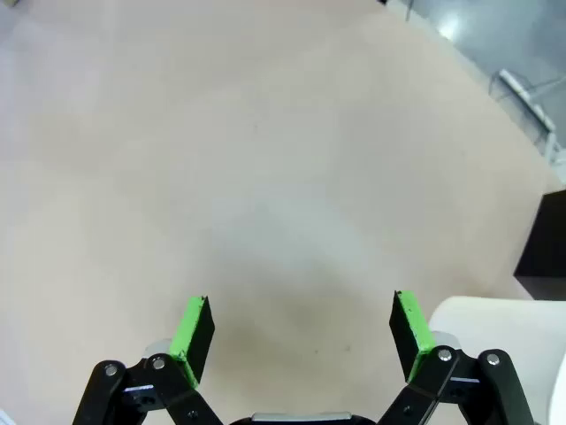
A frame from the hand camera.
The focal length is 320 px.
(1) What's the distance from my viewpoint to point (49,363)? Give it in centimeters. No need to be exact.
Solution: 22 centimeters
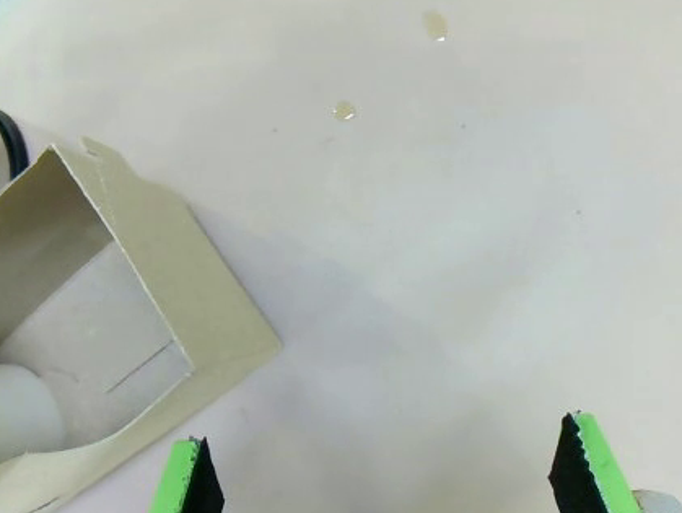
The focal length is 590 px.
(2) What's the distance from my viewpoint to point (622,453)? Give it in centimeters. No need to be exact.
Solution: 22 centimeters
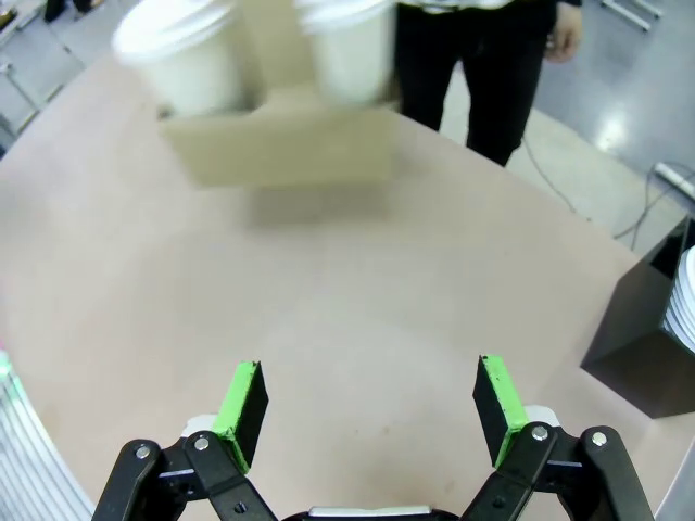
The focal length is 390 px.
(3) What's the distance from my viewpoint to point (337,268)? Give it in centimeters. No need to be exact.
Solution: 40 centimeters
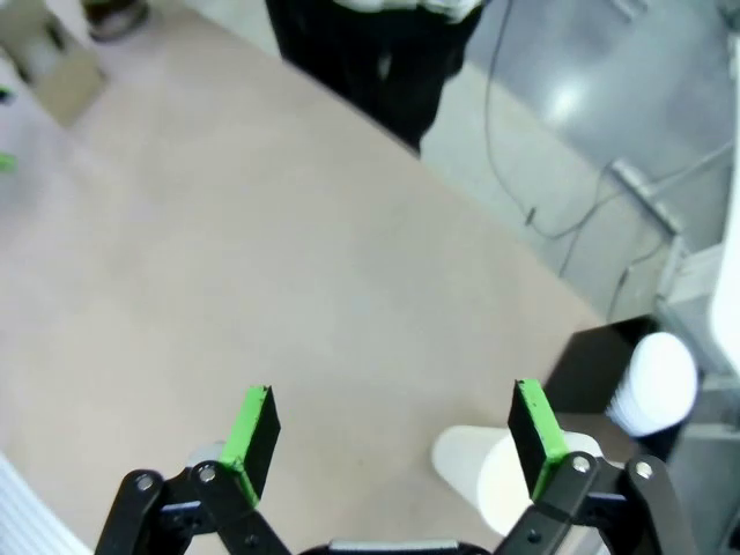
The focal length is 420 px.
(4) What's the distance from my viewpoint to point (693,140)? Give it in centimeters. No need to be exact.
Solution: 186 centimeters
